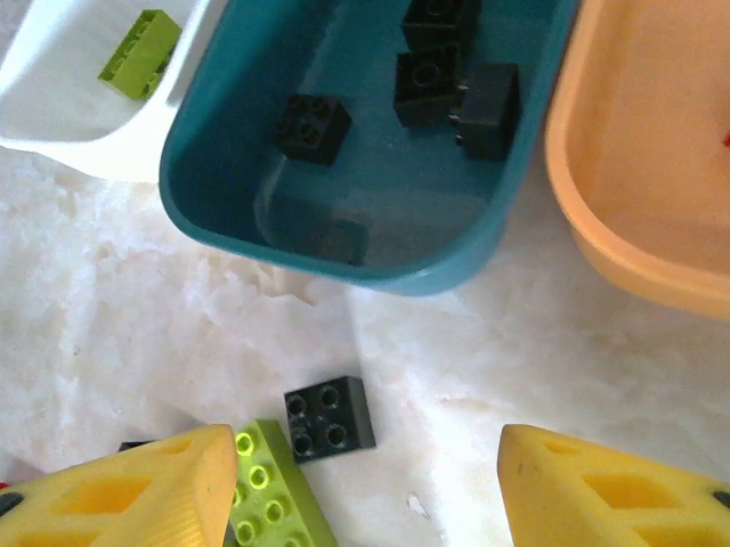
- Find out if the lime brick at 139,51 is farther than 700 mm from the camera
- No
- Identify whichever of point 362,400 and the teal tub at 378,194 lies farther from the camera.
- The teal tub at 378,194
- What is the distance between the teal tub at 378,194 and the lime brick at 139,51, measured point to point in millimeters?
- 212 mm
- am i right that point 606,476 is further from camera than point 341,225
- No
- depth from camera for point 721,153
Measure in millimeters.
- 183 mm
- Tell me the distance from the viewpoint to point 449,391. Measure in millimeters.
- 197 mm
